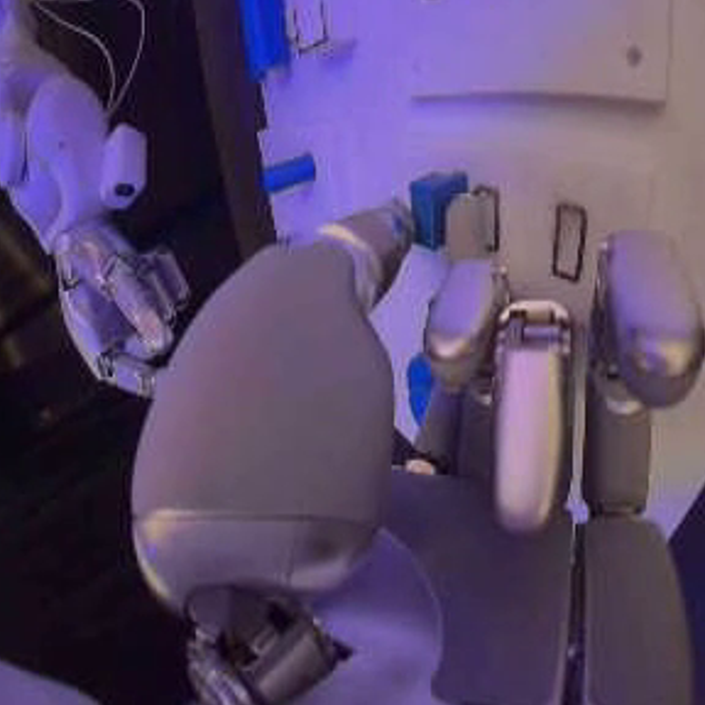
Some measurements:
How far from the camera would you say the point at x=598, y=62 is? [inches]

2.5in.

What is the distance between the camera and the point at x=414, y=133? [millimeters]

138mm.

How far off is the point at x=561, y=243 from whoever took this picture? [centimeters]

10.2cm.

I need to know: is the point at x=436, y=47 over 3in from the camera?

Yes.

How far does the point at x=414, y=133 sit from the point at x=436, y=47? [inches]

1.4in.

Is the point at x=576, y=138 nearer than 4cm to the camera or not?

No.

